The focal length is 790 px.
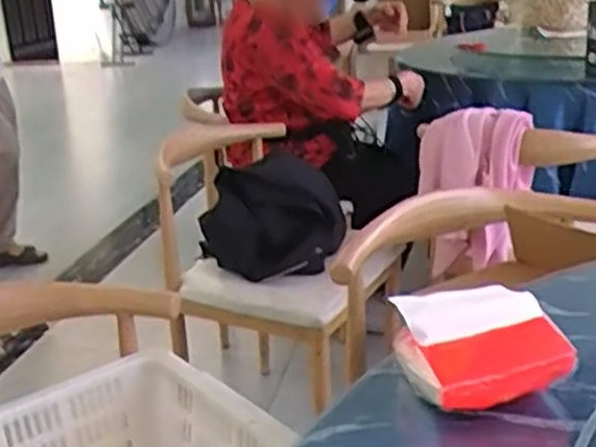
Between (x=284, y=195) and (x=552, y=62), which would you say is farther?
(x=552, y=62)

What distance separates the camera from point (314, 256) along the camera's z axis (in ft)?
5.341

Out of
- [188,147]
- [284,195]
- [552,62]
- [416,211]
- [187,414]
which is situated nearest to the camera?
[187,414]

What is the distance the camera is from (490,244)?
64.86 inches

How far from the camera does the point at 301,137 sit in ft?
6.851

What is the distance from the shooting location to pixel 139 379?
960 millimetres

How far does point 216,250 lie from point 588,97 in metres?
0.968

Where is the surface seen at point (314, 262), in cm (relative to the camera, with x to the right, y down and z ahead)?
(3.4, 8.0, 163.5)

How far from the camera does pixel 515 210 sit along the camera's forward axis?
3.942 ft

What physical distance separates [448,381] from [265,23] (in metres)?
1.512

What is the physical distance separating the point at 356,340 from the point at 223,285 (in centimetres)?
52.3

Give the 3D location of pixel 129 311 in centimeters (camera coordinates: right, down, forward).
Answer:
(-21.5, 11.3, 100.8)

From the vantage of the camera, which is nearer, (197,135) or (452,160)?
(452,160)

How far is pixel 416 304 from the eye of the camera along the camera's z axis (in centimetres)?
64.0

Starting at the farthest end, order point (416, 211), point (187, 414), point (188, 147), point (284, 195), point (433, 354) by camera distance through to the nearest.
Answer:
point (188, 147) > point (284, 195) > point (416, 211) > point (187, 414) > point (433, 354)

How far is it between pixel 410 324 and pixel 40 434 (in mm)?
510

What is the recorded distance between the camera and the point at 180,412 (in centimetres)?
100.0

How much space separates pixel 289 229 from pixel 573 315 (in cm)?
90.6

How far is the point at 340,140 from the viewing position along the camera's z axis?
2103mm

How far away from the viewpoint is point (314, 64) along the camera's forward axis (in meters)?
1.937

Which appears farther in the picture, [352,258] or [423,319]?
[352,258]

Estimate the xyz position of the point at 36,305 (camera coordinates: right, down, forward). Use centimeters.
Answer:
(-32.2, 10.1, 96.7)

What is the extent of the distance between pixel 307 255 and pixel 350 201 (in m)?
0.583
